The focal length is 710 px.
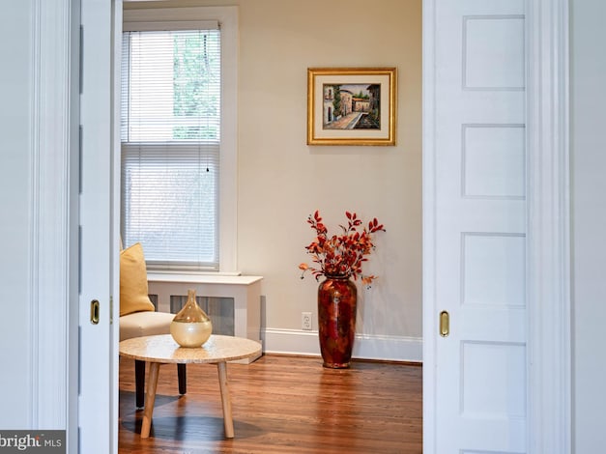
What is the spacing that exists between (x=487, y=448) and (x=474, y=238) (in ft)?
2.15

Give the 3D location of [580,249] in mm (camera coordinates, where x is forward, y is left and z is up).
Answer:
(2066, -809, -66)

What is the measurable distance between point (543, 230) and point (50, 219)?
156cm

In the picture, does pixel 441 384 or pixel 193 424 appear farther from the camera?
pixel 193 424

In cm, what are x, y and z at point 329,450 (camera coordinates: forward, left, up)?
(358, -13, -113)

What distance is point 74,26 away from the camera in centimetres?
236

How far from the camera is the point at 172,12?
599 cm

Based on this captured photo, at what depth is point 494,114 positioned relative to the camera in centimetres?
219

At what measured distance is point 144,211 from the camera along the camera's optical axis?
605 centimetres

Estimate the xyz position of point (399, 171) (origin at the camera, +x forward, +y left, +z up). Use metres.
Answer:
(5.62, -0.77, 0.44)

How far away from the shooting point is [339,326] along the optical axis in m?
5.38

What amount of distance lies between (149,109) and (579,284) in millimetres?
4657

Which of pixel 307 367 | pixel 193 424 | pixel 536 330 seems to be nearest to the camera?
pixel 536 330

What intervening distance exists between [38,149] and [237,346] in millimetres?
2042

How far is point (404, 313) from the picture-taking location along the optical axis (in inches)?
221

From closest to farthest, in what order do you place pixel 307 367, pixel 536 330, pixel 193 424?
pixel 536 330
pixel 193 424
pixel 307 367

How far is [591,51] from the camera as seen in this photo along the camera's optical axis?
206 centimetres

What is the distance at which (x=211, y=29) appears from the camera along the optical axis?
19.3 ft

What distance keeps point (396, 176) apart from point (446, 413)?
3.56 meters

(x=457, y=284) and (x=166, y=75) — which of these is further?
(x=166, y=75)

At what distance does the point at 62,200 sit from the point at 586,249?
1.65 meters

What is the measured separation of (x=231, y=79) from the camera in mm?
5874

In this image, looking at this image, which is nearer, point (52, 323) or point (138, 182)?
point (52, 323)
